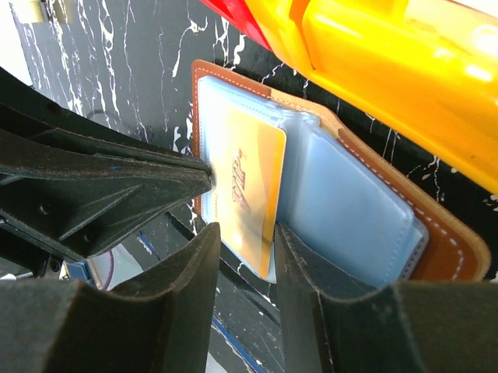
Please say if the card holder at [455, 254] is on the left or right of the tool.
Right
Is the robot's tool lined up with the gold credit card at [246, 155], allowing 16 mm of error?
No
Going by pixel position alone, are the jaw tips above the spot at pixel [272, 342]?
Yes
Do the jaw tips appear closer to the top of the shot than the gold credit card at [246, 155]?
No
